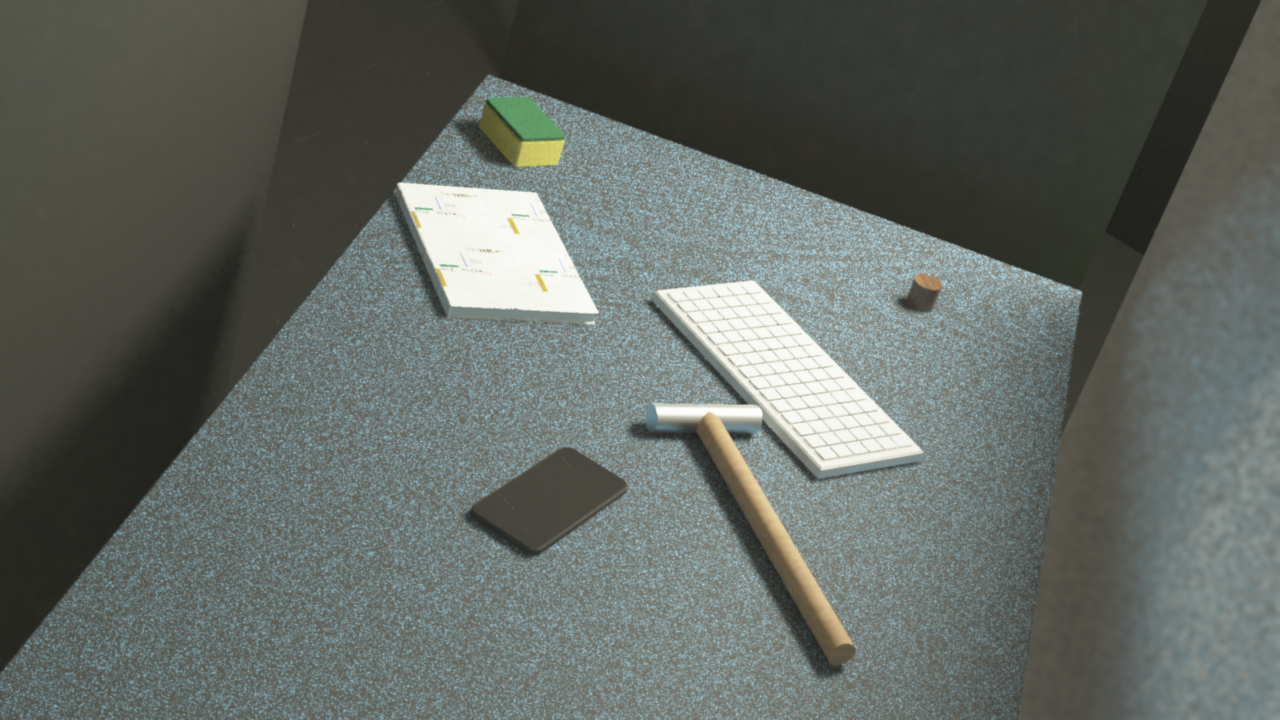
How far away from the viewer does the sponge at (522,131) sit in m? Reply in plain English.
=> Somewhere near 2.43 m.
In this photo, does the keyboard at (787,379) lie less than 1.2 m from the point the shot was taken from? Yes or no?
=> No
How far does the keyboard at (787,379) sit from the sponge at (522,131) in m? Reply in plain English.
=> My estimate is 0.45 m.
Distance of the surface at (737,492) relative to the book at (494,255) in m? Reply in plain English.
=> Around 0.40 m, point to point.
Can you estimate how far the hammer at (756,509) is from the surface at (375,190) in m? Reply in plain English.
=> Looks like 2.31 m.
